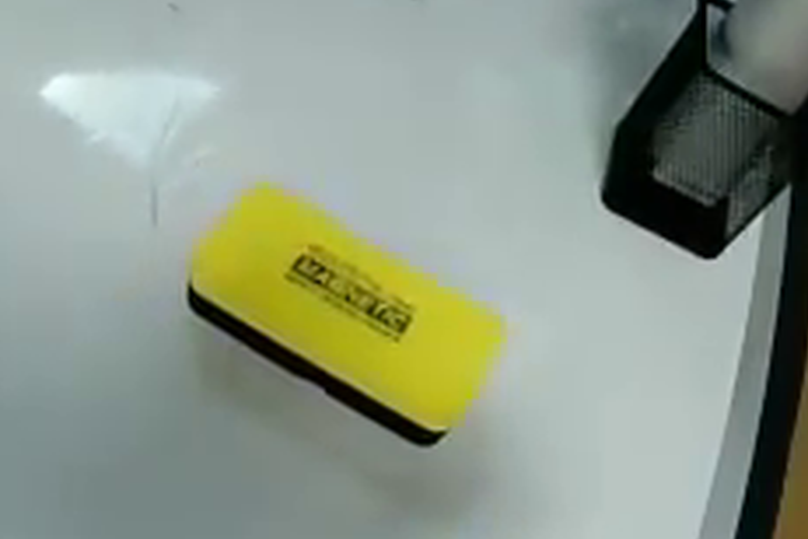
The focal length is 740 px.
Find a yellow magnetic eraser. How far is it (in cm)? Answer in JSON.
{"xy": [288, 281], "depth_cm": 25.3}
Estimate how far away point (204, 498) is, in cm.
22.6
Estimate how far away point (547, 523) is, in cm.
25.7
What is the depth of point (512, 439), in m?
0.273
